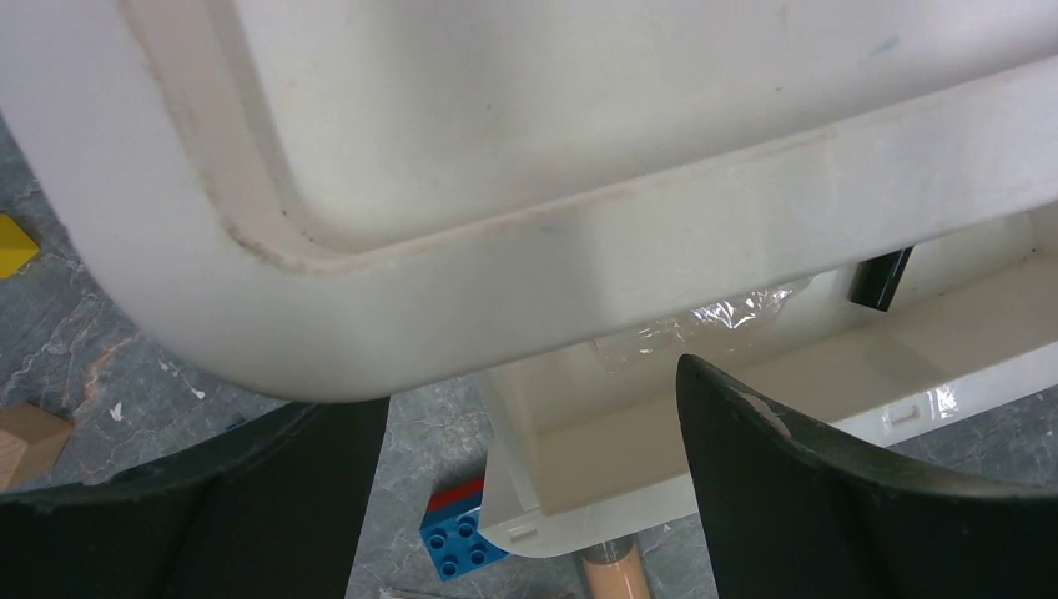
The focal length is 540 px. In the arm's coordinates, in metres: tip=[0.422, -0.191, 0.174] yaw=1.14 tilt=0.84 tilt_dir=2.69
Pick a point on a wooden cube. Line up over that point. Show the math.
Wooden cube: at (34, 431)
Where the gripper would land: (527, 321)
Gap right in the picture ~ -0.264 m
Gap up in the picture ~ -0.054 m
Picture right, in the arm's axes = (cos(yaw), sin(yaw)) = (cos(1.14), sin(1.14)) = (0.418, 0.909)
Picture up, in the arm's axes = (-sin(yaw), cos(yaw)) = (-0.909, 0.418)
Move = gap right * picture right + gap up * picture up = -0.264 * (0.418, 0.909) + (-0.054) * (-0.909, 0.418) = (-0.061, -0.263) m
Target = tip + move = (0.422, -0.191) + (-0.061, -0.263) = (0.361, -0.454) m
Length of the move = sqrt((-0.061)**2 + (-0.263)**2) = 0.270 m
Lined up already (within 0.02 m)? 0.270 >= 0.02, so no
